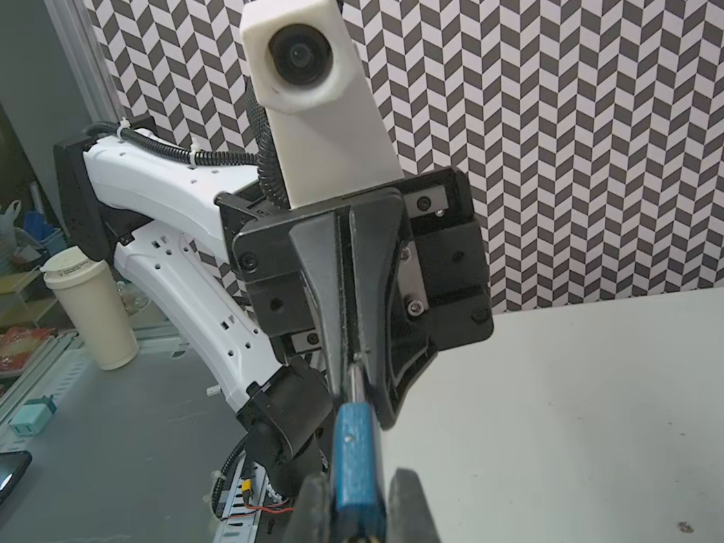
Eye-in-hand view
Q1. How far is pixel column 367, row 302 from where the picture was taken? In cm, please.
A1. 14 cm

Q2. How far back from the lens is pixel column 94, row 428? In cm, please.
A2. 66 cm

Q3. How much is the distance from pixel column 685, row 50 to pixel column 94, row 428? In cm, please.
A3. 94 cm

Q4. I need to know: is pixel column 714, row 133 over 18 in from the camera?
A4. Yep

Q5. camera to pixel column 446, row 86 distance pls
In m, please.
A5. 0.63 m

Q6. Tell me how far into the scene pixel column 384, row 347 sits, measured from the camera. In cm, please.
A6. 13 cm

